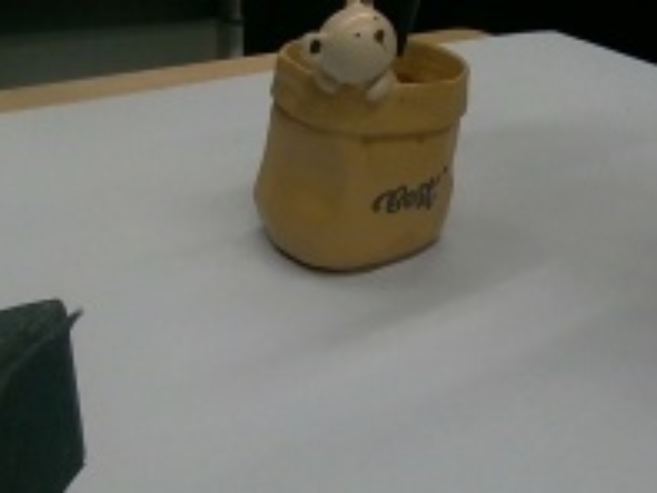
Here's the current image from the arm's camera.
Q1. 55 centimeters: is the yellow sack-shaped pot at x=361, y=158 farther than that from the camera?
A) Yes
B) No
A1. B) No

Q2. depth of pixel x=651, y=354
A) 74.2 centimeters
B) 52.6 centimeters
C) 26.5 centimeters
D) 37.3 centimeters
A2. C) 26.5 centimeters

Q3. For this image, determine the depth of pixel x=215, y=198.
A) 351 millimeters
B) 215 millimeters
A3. A) 351 millimeters

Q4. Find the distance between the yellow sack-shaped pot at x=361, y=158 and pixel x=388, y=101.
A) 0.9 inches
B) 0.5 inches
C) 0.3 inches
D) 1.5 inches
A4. A) 0.9 inches

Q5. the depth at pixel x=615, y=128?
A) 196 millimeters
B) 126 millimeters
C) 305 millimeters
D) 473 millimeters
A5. D) 473 millimeters

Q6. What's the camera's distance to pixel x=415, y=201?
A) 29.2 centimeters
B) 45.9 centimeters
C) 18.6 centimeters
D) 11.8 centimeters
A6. A) 29.2 centimeters

